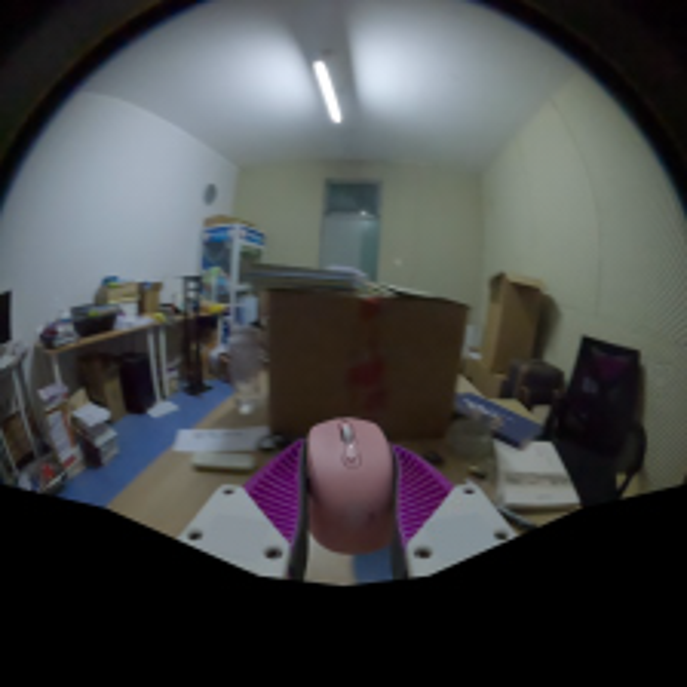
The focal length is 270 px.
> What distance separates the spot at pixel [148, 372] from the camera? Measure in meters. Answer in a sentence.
In camera coordinates, the spot at pixel [148, 372] has a depth of 1.85 meters.
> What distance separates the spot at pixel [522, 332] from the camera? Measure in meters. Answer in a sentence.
In camera coordinates, the spot at pixel [522, 332] has a depth of 1.88 meters.
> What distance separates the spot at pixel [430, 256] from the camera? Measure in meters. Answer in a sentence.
In camera coordinates, the spot at pixel [430, 256] has a depth of 3.65 meters.
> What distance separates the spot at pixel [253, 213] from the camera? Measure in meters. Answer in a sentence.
In camera coordinates, the spot at pixel [253, 213] has a depth of 3.74 meters.
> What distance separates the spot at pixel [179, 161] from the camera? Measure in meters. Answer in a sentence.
In camera coordinates, the spot at pixel [179, 161] has a depth of 2.20 meters.
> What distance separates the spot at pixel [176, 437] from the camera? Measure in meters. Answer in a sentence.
In camera coordinates, the spot at pixel [176, 437] has a depth of 1.56 meters.
